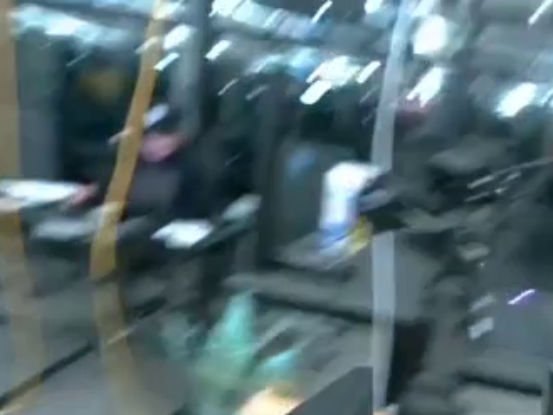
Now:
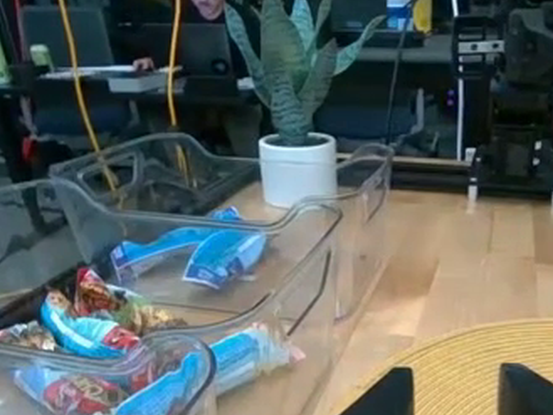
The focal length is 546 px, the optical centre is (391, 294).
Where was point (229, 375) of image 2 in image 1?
out of view
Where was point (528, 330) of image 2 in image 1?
out of view
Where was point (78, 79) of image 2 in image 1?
[5, 217]
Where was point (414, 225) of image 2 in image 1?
out of view
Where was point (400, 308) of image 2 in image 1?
out of view
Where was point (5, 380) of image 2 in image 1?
out of view
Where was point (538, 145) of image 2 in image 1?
out of view
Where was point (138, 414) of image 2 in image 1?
out of view
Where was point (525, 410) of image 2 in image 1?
on the gripper
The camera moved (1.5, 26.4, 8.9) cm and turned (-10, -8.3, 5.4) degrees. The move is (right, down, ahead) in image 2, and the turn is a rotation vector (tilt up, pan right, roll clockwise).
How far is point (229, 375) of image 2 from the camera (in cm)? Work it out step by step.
Match in image 1: out of view, so can't triangulate
Depth ≈ 33.6 cm
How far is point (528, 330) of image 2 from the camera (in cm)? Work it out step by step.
Match in image 1: out of view, so can't triangulate
Depth ≈ 42.4 cm
